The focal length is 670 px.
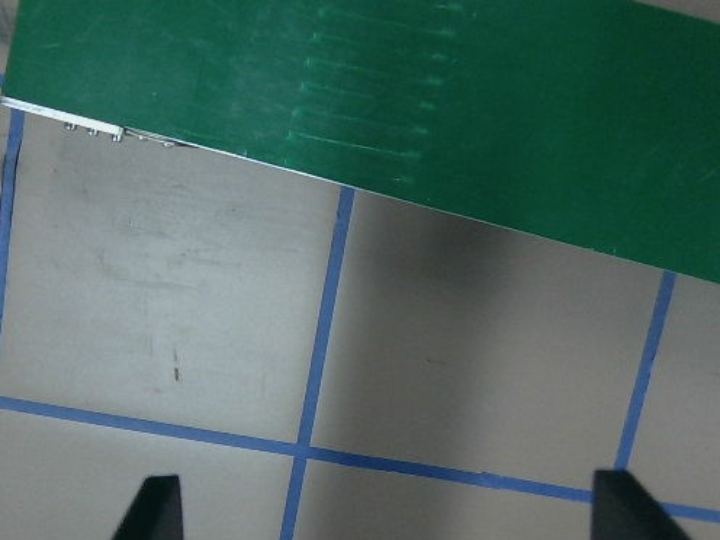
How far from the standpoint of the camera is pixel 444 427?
1.699 ft

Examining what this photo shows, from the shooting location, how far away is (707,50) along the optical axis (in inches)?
16.06

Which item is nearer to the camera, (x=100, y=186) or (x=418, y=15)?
(x=418, y=15)

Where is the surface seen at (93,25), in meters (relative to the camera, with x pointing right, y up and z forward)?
(-0.158, 0.145, 0.386)

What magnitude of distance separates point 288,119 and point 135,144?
13.8 centimetres

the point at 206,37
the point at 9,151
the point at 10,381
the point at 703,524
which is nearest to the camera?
the point at 206,37

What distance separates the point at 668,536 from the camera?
0.121 metres

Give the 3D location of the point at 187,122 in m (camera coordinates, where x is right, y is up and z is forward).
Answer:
(-0.103, 0.088, 0.396)

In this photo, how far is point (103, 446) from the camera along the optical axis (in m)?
0.513

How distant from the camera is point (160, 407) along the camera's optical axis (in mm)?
509

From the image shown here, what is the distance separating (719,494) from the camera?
0.535m

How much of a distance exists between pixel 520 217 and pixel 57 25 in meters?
0.301

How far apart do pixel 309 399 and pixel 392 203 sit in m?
0.160

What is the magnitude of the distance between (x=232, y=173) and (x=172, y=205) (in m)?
0.050

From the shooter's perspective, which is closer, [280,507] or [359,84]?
[359,84]

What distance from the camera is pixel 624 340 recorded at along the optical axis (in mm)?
509

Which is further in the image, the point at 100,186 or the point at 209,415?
the point at 209,415

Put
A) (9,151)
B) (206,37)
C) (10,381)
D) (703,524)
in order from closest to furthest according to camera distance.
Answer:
(206,37) < (9,151) < (10,381) < (703,524)

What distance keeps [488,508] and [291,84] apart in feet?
1.160

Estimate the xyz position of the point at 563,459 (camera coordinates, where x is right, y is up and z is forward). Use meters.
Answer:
(0.155, -0.144, 0.526)

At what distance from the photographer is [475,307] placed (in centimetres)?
50.1

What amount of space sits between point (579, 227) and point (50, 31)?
341mm

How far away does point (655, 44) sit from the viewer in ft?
1.329
